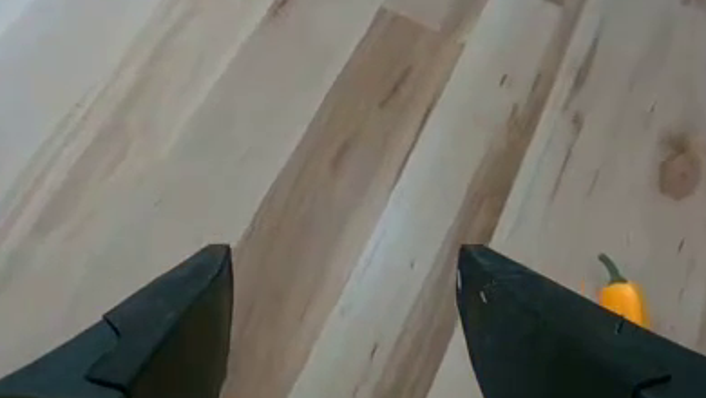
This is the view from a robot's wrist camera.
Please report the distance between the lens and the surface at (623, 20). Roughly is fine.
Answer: 30 centimetres
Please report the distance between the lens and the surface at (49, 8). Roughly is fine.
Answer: 24 centimetres
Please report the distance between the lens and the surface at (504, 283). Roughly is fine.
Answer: 9 centimetres
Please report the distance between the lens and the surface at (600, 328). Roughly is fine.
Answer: 8 centimetres
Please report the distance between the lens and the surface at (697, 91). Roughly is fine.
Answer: 29 centimetres
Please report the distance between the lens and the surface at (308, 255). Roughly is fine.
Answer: 23 centimetres
